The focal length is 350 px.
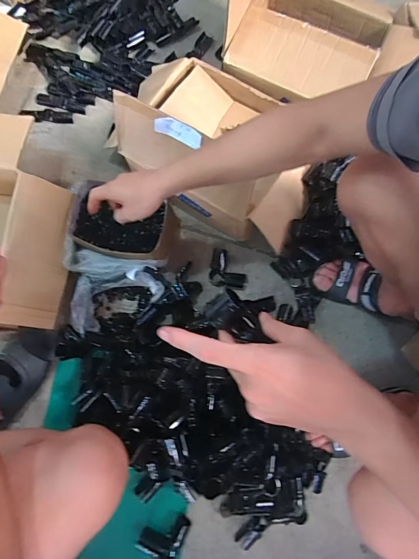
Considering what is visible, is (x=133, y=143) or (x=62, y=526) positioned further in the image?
(x=133, y=143)

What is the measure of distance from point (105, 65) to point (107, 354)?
0.701 metres

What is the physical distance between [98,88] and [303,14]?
549 millimetres

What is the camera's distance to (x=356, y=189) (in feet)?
1.454

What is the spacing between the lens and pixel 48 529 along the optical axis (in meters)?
0.410

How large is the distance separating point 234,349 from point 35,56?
40.12 inches

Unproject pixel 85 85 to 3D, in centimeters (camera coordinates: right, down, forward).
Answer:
(-31.2, -49.2, 90.2)

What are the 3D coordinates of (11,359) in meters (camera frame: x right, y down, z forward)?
(-0.394, 0.158, 0.729)

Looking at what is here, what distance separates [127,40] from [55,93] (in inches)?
9.00

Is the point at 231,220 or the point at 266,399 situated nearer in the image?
the point at 266,399

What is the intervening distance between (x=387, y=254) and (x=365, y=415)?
28.8cm

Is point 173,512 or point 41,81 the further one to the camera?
point 41,81

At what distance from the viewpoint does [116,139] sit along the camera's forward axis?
0.721m

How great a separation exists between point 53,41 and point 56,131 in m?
0.260

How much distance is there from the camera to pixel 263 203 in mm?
694

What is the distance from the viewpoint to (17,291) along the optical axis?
0.711 meters

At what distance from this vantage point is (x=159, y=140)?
660 millimetres

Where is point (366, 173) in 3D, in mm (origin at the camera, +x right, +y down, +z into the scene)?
(196, -131, 429)

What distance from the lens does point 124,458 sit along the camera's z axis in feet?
1.543

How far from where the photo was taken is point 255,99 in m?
0.782

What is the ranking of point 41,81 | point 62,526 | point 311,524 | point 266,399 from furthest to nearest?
point 41,81 → point 311,524 → point 62,526 → point 266,399

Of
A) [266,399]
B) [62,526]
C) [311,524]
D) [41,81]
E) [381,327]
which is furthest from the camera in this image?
[41,81]

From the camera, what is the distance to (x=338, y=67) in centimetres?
74.4
